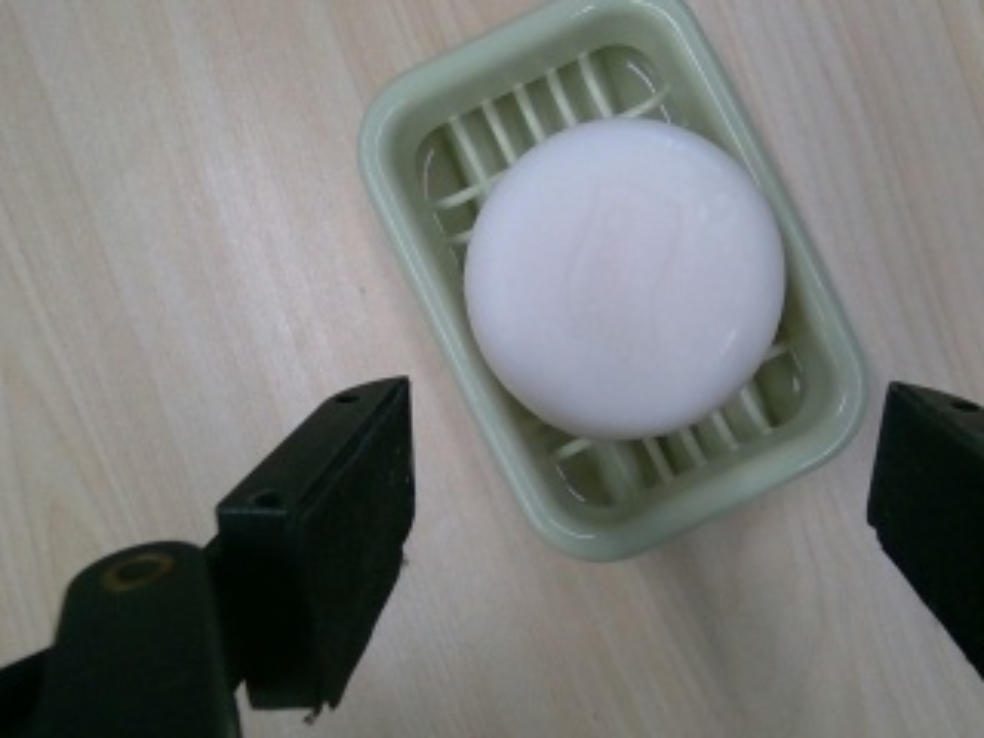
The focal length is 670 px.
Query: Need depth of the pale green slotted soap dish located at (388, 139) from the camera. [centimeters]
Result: About 15.3 centimeters from the camera.
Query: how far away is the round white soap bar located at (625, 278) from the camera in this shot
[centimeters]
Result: 13.0 centimeters or so.
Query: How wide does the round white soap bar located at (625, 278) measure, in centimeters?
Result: The round white soap bar located at (625, 278): about 6.4 centimeters.
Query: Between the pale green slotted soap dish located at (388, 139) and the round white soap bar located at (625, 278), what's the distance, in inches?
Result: Roughly 2.6 inches in a straight line.
